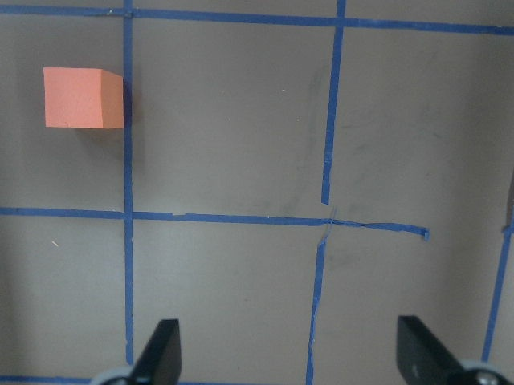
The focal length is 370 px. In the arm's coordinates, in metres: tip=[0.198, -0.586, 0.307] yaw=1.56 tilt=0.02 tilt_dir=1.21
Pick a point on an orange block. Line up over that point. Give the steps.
Orange block: at (83, 96)
Where the gripper would land: (266, 213)
Error right in the picture ≈ -0.187 m
Error up in the picture ≈ 0.137 m
Picture right, in the arm's axes = (cos(yaw), sin(yaw)) = (cos(1.56), sin(1.56)) = (0.011, 1.000)
Picture up, in the arm's axes = (-sin(yaw), cos(yaw)) = (-1.000, 0.011)
Move = error right × picture right + error up × picture up = -0.187 × (0.011, 1.000) + 0.137 × (-1.000, 0.011) = (-0.139, -0.185) m
Goal = tip + move = (0.198, -0.586) + (-0.139, -0.185) = (0.059, -0.771) m
Distance to move = √((-0.139)² + (-0.185)²) = 0.231 m
Lined up before moving (within 0.02 m)? 0.231 ≥ 0.02, so no
